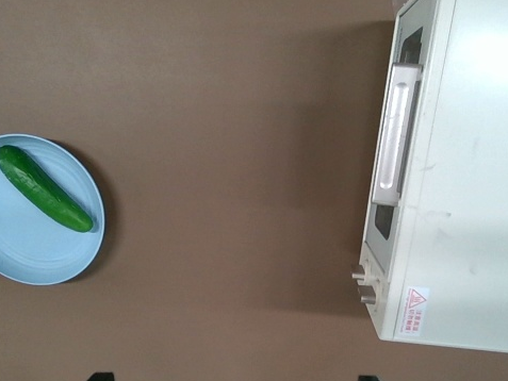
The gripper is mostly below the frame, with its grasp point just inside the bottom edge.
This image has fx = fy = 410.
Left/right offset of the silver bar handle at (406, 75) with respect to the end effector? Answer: 134 millimetres to the right
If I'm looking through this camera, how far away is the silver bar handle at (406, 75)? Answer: 377 millimetres
